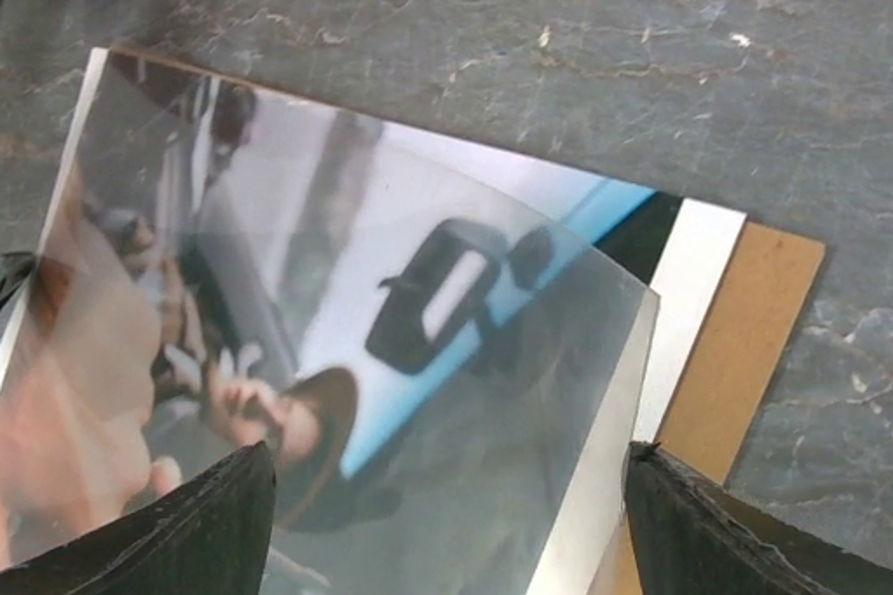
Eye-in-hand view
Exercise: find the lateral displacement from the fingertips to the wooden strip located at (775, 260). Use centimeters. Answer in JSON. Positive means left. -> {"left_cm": -8.4}
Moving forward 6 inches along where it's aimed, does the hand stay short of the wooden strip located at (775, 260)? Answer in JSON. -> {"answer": false}
